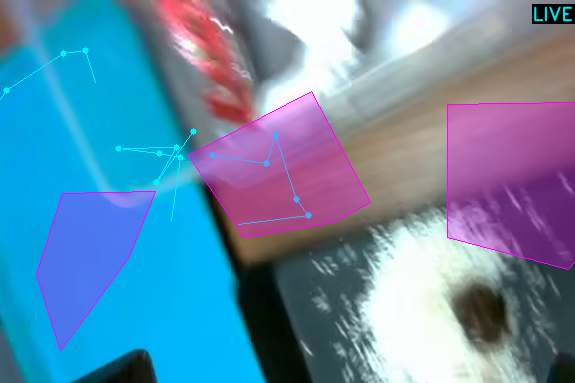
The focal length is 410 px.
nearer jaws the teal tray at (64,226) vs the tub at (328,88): the tub
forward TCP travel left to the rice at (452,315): 144 mm
